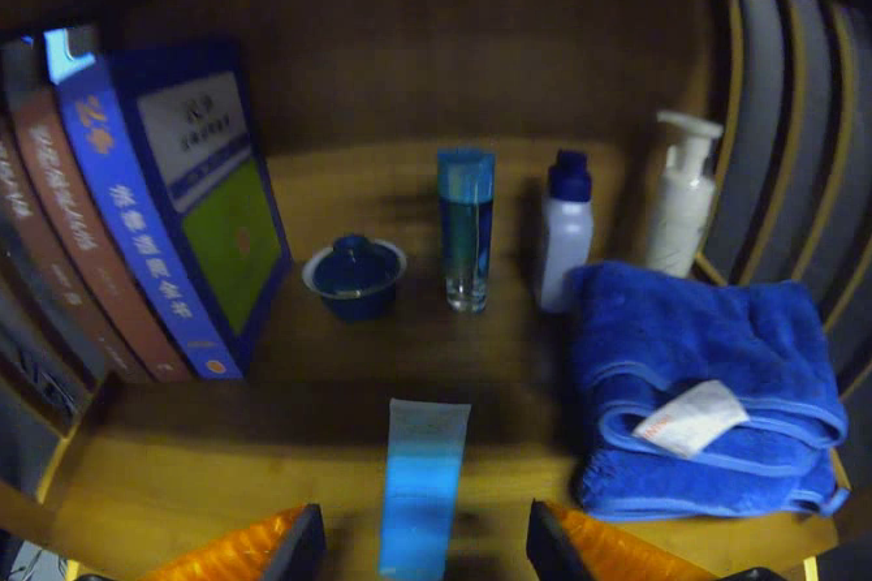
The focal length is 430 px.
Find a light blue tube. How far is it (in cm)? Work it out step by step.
Position in the image: (424, 424)
Endpoints: (385, 489), (455, 494)
Apparent size = √((455 - 385)² + (494 - 489)²) = 70 px
Actual size ≈ 3.6 cm
Distance = focal length · actual size / apparent size = 430 · 3.6 / 70 = 22.1 cm
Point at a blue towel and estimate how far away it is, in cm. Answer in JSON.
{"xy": [673, 332], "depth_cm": 18.3}
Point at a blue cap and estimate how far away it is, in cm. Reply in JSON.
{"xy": [569, 176], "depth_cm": 22.8}
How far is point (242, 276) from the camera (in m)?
0.29
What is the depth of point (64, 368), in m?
0.24
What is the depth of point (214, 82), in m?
0.21
